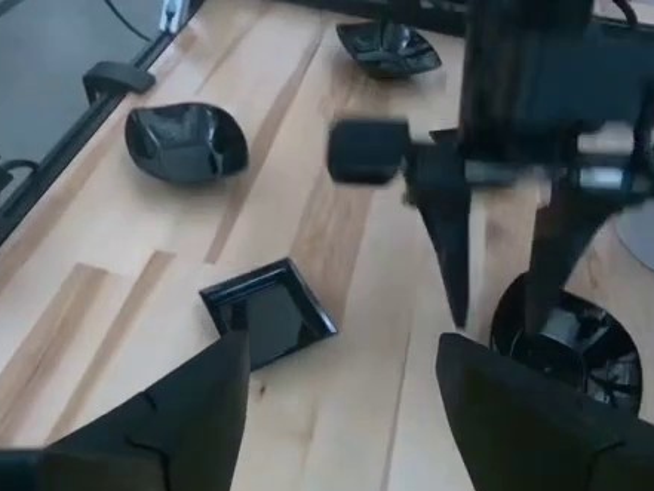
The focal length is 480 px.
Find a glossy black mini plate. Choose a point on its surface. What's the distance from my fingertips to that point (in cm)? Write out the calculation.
Where the fingertips would meet: at (346, 354), depth ≈ 10.9 cm
Glossy black mini plate: at (263, 303), depth ≈ 29.6 cm
Ahead = object depth - fingertip depth = 29.6 - 10.9 = 18.7 cm
Right of the fingertips ≈ -3.3 cm
Down from the fingertips ≈ 0.0 cm
Distance = sqrt(ahead^2 + right^2 + down^2) = sqrt(18.7^2 + (-3.3)^2 + 0.0^2) = 19.0 cm
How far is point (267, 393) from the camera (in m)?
0.273
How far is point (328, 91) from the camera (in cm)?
45.4
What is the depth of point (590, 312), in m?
0.288
